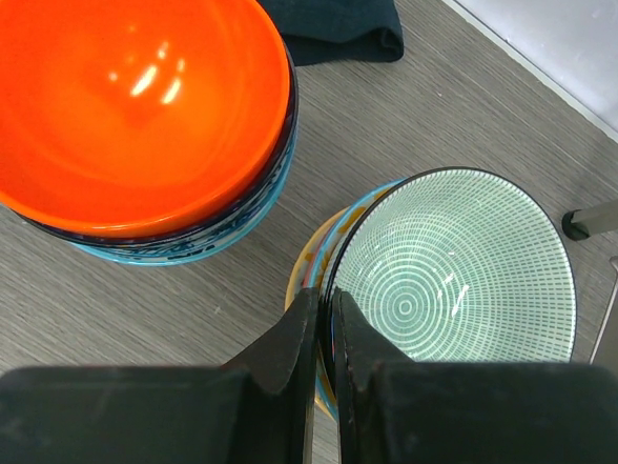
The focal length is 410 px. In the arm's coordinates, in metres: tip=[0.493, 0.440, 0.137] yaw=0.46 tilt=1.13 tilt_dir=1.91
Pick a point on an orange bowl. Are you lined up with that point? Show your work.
Orange bowl: at (143, 101)
Going straight down, the gripper lands at: (324, 298)
Error right in the picture ~ -0.071 m
Error up in the picture ~ 0.078 m
Picture right, in the arm's axes = (cos(yaw), sin(yaw)) = (cos(0.46), sin(0.46)) = (0.896, 0.444)
Picture up, in the arm's axes = (-sin(yaw), cos(yaw)) = (-0.444, 0.896)
Move = error right * picture right + error up * picture up = -0.071 * (0.896, 0.444) + 0.078 * (-0.444, 0.896) = (-0.098, 0.038) m
Target = tip + move = (0.493, 0.440) + (-0.098, 0.038) = (0.395, 0.478) m
Distance to move = sqrt((-0.098)**2 + 0.038**2) = 0.105 m
Lined up (within 0.02 m)? 0.105 >= 0.02, so no
